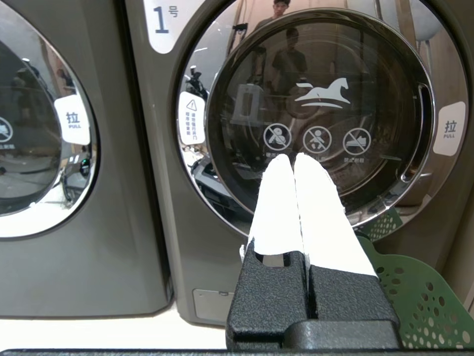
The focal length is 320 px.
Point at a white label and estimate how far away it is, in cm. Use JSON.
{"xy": [450, 130], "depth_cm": 58.2}
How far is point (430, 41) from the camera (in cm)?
52.2
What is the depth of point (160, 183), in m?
0.694
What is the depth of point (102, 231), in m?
0.753
